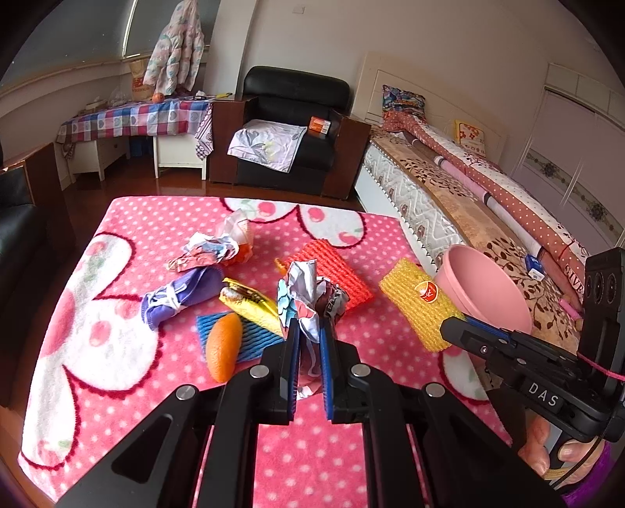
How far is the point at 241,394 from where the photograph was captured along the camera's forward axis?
0.215 ft

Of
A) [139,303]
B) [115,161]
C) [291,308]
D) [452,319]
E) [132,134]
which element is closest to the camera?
[291,308]

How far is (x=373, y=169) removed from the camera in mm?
1250

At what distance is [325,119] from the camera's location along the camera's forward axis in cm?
150.4

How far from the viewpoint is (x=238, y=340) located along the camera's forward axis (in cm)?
19.9

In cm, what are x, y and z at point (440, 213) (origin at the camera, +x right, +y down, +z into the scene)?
(44.4, -17.6, 72.6)

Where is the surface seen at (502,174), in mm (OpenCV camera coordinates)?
(796, -374, 709)

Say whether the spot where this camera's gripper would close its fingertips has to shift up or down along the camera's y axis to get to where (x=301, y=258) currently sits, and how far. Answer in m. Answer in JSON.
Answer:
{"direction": "up", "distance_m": 0.042}

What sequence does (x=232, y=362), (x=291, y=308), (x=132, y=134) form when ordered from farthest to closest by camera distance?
(x=132, y=134) > (x=232, y=362) > (x=291, y=308)

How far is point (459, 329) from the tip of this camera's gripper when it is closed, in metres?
0.108

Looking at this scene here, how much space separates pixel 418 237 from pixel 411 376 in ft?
2.393

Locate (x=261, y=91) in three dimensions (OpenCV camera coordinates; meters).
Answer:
(-0.357, -1.272, 1.409)

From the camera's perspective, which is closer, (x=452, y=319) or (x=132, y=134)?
(x=452, y=319)

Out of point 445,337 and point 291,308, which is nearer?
point 291,308

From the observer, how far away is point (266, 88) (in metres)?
1.400

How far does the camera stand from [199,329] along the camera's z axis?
0.208 meters

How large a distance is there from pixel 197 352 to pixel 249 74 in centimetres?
192.8

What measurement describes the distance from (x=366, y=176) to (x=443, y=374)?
1.298 m

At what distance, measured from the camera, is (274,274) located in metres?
0.291

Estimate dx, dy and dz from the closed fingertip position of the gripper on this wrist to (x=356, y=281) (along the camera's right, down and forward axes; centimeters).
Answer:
(5.0, -1.7, 12.7)

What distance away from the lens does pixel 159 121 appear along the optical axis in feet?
3.381

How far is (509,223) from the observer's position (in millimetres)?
642

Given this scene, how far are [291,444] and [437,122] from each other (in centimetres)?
234.8

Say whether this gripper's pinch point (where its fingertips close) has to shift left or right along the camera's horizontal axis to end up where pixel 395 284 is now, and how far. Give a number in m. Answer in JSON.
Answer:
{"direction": "right", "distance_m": 0.065}

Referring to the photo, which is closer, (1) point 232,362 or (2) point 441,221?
(1) point 232,362

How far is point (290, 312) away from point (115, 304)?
0.221 metres

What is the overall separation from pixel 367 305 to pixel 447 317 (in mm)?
133
